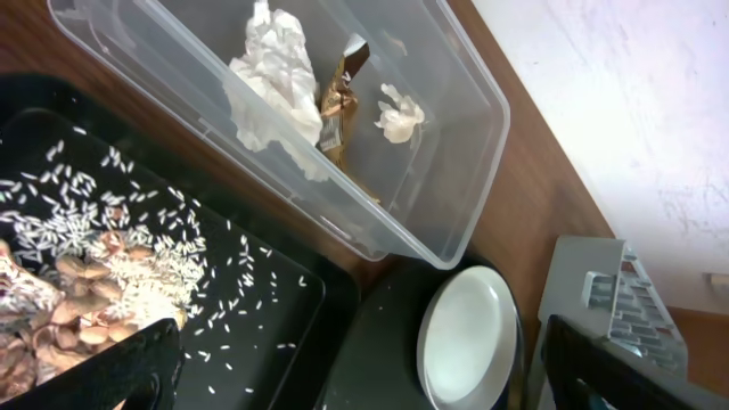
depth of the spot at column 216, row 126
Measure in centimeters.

27.9

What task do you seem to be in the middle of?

Sorting or clearing up scraps

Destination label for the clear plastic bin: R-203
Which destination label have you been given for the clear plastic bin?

R-203

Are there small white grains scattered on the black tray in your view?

Yes, many small white grains are scattered across the black tray.

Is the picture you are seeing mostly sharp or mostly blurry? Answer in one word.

Sharp

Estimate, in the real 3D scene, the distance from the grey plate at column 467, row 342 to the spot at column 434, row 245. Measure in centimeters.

22.0

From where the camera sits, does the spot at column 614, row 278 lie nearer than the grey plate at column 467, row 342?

No

